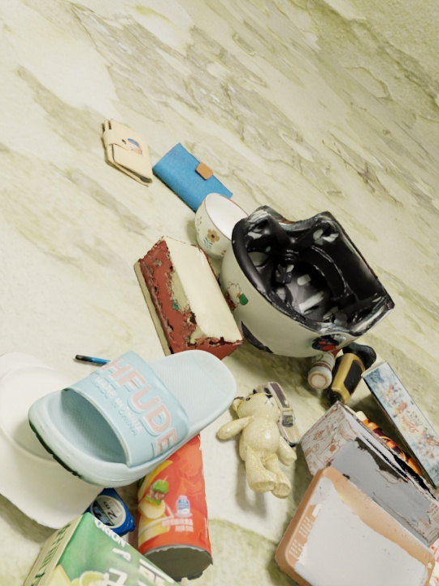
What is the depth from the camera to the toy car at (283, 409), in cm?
96.9
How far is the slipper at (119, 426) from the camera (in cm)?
69.4
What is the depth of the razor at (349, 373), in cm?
113.2
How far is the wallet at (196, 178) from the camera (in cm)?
124.2
